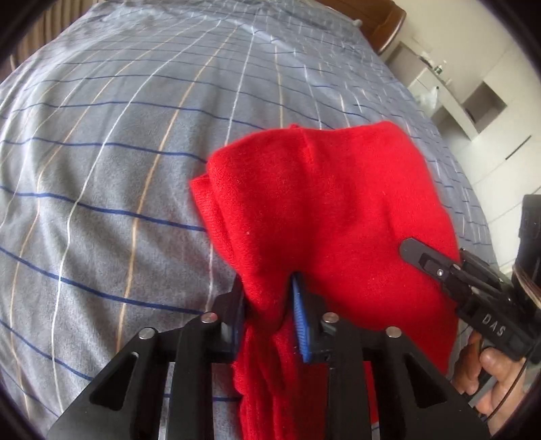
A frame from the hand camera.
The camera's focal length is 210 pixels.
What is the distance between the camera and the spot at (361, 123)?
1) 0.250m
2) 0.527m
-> 1
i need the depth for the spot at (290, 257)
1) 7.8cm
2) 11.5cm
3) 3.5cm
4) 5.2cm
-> 2
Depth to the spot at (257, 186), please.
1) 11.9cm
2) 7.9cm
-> 1
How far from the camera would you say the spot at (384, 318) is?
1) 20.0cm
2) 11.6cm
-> 2
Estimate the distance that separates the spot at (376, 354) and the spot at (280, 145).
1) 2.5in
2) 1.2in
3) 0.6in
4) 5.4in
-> 4
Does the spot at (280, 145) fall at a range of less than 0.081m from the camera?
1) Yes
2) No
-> 2
